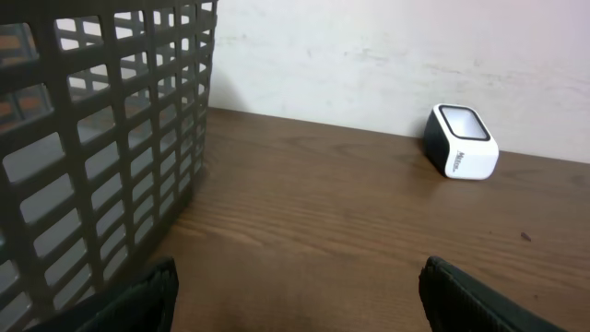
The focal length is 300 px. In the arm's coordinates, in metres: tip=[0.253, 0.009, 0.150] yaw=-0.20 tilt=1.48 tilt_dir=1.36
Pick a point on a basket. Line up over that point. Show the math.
Basket: pixel (105, 59)
Going straight down, the gripper lands: below the picture
Gap right in the picture ≈ -0.105 m
Gap up in the picture ≈ 0.095 m
Picture right, in the arm's axes = (cos(yaw), sin(yaw)) = (cos(-0.20), sin(-0.20)) = (0.980, -0.199)
Picture up, in the arm's axes = (-sin(yaw), cos(yaw)) = (0.199, 0.980)
Move = gap right × picture right + gap up × picture up = -0.105 × (0.980, -0.199) + 0.095 × (0.199, 0.980) = (-0.084, 0.114) m
New position = tip + move = (0.253, 0.009) + (-0.084, 0.114) = (0.169, 0.123) m
Distance to move = √((-0.084)² + 0.114²) = 0.142 m
Lined up before the move (within 0.02 m)? 0.142 ≥ 0.02, so no
